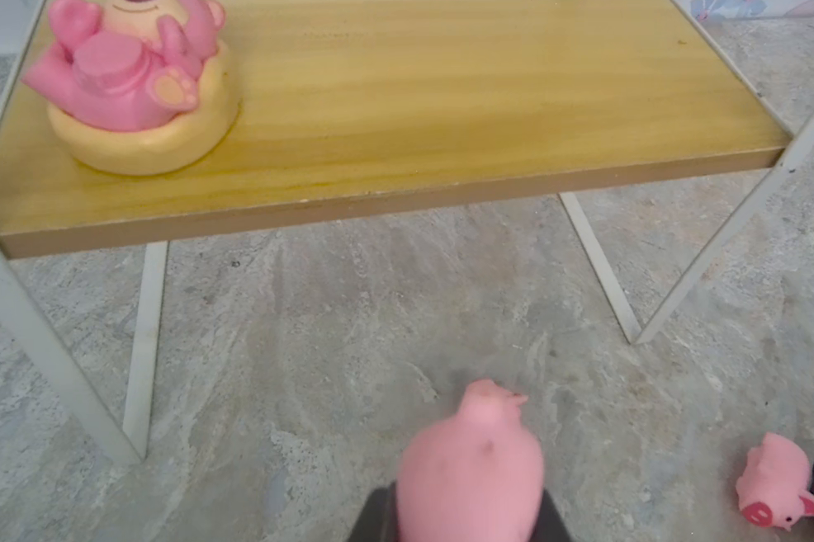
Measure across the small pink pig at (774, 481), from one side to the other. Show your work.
Real span ≈ 3.8 cm
Edge pixels: (737, 492), (810, 471)
Span in pixels = √((810 − 737)² + (492 − 471)²) = 76 px
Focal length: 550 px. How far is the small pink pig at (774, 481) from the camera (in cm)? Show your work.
Distance = focal length × real span ÷ span in pixels = 550 × 3.8 ÷ 76 = 27.5 cm
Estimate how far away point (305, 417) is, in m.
0.292
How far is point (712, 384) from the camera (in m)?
0.335
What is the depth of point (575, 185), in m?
0.208
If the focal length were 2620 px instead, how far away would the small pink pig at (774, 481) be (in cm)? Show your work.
Distance = focal length × real span ÷ span in pixels = 2620 × 3.8 ÷ 76 = 131.0 cm
